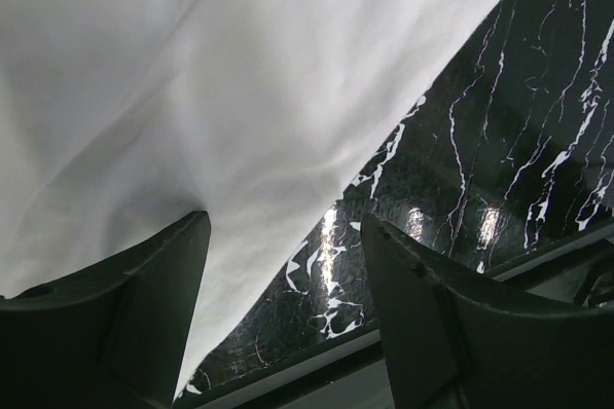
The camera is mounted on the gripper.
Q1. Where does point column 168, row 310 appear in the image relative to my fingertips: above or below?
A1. below

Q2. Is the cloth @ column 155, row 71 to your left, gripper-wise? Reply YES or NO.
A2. YES

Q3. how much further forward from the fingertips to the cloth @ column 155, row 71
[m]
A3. 0.02

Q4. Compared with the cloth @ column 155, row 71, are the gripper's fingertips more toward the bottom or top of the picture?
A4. bottom

